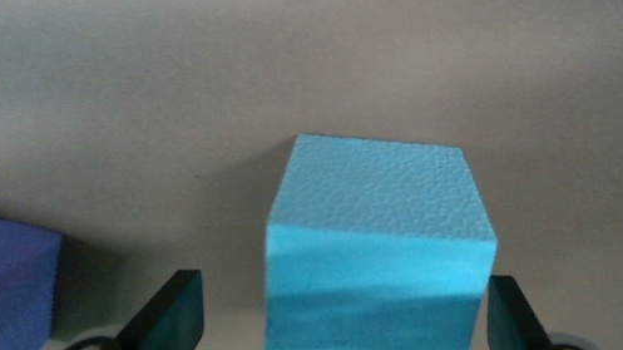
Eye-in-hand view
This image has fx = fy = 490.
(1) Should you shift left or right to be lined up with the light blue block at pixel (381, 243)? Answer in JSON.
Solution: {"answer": "right"}
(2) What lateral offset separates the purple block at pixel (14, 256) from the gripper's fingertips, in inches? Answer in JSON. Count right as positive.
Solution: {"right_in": -4.7}
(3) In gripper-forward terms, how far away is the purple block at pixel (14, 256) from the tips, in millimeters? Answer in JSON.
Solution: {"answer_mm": 8}
